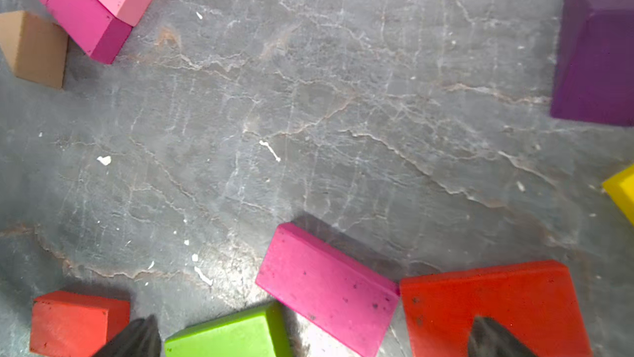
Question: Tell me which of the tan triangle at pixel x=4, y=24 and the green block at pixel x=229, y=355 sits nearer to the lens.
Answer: green block

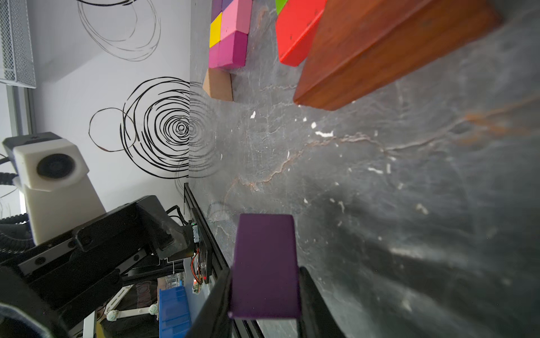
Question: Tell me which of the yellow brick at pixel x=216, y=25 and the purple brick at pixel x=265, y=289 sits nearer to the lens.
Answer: purple brick

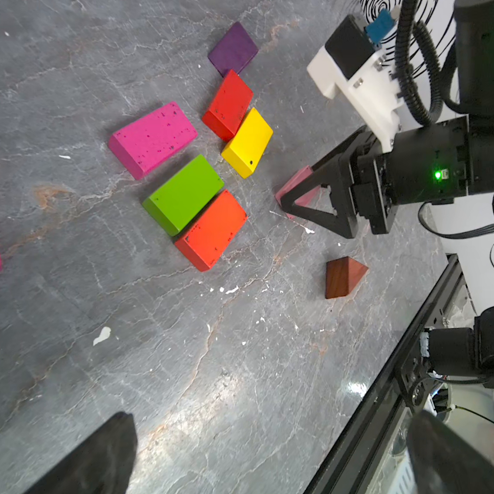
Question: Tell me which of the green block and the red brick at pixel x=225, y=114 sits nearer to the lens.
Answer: green block

